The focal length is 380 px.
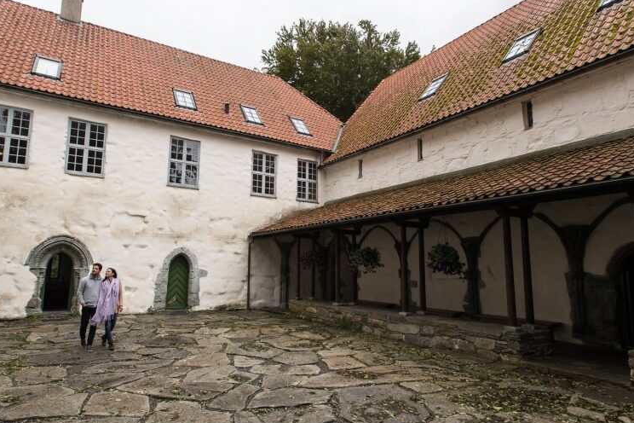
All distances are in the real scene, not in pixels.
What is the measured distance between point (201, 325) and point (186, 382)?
5.14 m

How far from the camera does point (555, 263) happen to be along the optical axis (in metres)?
9.15

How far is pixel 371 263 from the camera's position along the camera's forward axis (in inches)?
414

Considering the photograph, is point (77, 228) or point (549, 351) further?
point (77, 228)

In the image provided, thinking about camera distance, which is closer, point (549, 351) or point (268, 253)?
point (549, 351)

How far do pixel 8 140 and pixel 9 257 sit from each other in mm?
3353

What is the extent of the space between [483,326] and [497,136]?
16.8ft

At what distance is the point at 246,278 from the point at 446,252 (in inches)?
297

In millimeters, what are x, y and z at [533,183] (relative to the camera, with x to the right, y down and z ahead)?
(3576, -455, 6795)

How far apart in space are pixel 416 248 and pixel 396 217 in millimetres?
3680

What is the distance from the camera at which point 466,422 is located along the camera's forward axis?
13.4 feet

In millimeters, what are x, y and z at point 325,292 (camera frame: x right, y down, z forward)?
(269, 2919, 13845)

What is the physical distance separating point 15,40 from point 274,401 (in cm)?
1421

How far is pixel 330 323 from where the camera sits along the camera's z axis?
10759 millimetres

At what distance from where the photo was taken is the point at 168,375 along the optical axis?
5.34 m

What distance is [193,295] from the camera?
12662 mm

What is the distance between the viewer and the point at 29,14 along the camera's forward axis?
1344 cm

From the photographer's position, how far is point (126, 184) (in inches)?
465

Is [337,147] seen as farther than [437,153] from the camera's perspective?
Yes

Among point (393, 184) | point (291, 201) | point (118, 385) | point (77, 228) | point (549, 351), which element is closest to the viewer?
point (118, 385)

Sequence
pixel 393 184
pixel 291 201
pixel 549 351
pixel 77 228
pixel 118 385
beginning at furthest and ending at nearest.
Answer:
pixel 291 201, pixel 393 184, pixel 77 228, pixel 549 351, pixel 118 385

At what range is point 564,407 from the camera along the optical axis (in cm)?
471

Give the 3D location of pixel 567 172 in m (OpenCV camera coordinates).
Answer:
(4.10, -0.63, 6.78)
